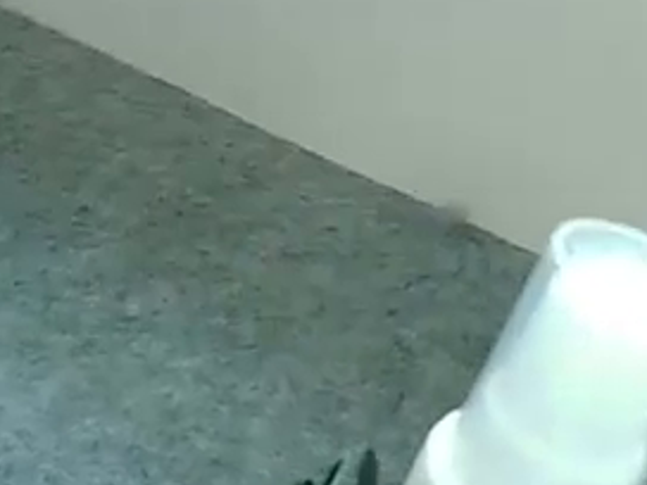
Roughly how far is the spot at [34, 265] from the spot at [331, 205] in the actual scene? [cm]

10.0 cm.

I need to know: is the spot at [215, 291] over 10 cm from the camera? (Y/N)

Y.

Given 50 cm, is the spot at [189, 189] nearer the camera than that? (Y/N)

Y.

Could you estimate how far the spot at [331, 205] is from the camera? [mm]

376 mm.

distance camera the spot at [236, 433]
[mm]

279 mm.

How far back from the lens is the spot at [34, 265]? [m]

0.330 m.

